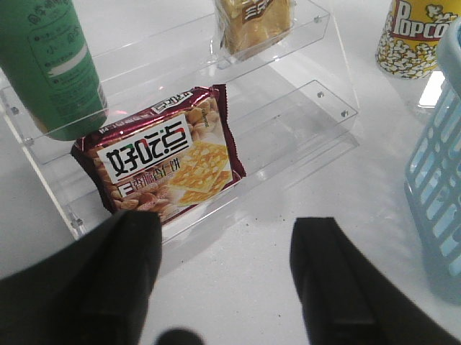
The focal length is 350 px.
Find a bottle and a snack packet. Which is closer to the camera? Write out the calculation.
Bottle: pixel (47, 65), depth ≈ 25.9 cm
Snack packet: pixel (163, 159), depth ≈ 32.0 cm
Comparison: 25.9 < 32.0
Answer: bottle
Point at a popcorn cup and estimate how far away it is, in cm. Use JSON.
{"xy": [416, 23], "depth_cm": 46.4}
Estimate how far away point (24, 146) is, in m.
0.281
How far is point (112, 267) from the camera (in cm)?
8.6
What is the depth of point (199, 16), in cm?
63.5
